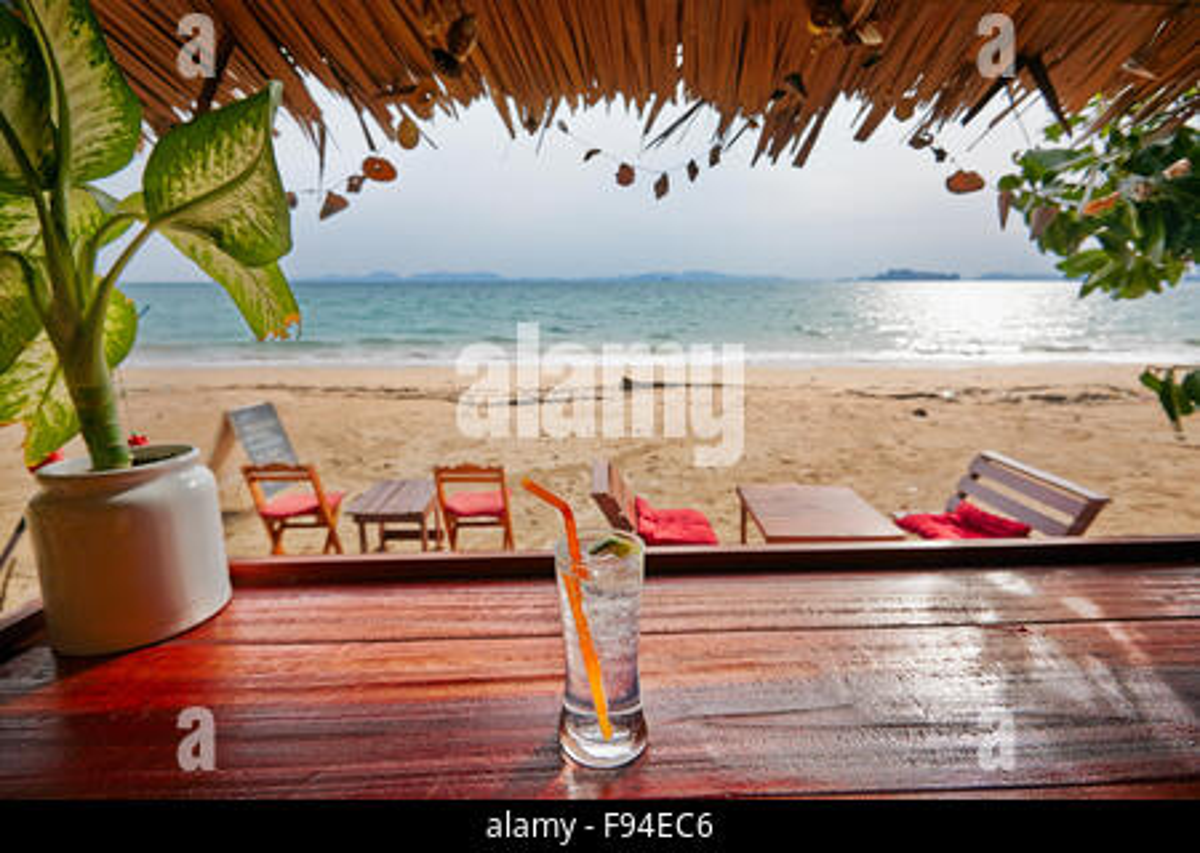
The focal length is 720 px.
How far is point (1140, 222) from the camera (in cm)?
71.2
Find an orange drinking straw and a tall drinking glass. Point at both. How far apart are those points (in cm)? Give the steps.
Orange drinking straw: pixel (577, 603), depth ~ 50.5 cm
Tall drinking glass: pixel (601, 649), depth ~ 50.2 cm
Gap across the image ~ 3.5 cm
Depth gap = 50.5 - 50.2 = 0.3 cm
Distance = sqrt(gap across the image**2 + depth gap**2) = sqrt(3.5**2 + 0.3**2) = 3.5 cm
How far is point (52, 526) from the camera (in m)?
0.557
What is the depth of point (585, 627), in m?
0.500
